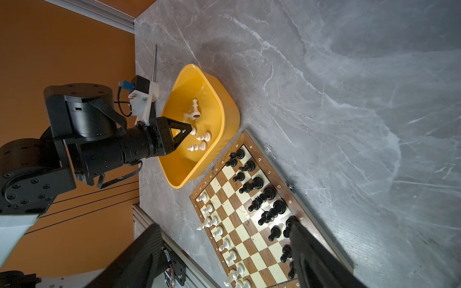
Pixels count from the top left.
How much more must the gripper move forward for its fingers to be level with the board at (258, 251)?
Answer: About 11.4 centimeters, forward only.
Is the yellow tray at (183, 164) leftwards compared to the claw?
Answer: yes
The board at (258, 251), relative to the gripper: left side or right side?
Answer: It's right for the board at (258, 251).
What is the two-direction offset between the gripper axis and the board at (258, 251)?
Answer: Go 6.3 centimeters right and 21.5 centimeters down.
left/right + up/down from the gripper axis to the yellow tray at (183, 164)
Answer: Move 10.9 centimeters left and 16.5 centimeters down.
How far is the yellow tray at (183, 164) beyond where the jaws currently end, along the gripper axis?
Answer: 30.0 centimeters ahead.
